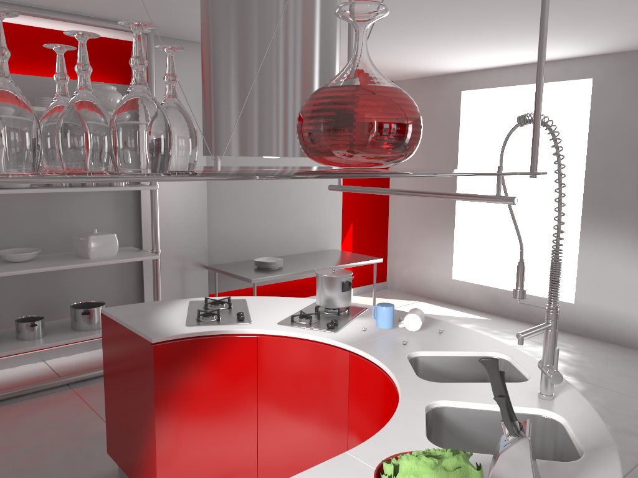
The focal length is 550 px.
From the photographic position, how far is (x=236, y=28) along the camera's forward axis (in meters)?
2.29

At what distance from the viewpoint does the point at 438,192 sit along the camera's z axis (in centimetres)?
96

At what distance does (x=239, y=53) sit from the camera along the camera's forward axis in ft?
7.52

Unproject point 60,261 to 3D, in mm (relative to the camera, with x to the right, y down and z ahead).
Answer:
(-1769, 156, 3784)

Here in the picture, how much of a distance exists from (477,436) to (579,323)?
159 inches

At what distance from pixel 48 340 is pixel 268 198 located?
2.38 m

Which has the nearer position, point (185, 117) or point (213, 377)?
point (185, 117)

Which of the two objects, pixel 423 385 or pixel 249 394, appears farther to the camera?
pixel 249 394

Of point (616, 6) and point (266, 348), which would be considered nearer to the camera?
point (266, 348)

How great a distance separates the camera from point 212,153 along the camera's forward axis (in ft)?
8.01

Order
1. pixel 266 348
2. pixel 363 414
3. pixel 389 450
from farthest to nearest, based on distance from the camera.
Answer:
1. pixel 266 348
2. pixel 363 414
3. pixel 389 450

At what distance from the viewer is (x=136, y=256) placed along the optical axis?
4011mm

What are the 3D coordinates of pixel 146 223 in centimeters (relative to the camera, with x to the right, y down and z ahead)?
(-141, -12, 451)

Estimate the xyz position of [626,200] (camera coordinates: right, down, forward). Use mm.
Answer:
(2711, -338, 4872)

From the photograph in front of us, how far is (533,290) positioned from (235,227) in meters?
3.17

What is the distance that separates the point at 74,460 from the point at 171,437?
0.94 m

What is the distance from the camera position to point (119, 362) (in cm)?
265

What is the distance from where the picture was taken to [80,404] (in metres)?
3.68

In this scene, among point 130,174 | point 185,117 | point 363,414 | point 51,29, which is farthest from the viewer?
point 51,29

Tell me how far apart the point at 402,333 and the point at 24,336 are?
2.66 metres

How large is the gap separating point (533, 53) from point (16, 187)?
4.28m

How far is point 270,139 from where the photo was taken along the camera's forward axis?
2326 millimetres

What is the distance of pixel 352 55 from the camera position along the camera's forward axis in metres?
0.92
